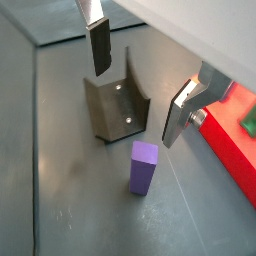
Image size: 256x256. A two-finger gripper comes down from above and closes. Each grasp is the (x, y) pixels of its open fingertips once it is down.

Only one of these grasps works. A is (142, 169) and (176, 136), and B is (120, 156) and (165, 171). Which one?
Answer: B

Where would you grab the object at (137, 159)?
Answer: [[124, 164], [160, 166]]

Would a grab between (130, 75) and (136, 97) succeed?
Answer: No

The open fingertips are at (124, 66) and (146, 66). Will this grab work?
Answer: No

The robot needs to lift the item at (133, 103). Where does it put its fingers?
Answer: [[118, 78], [137, 64]]

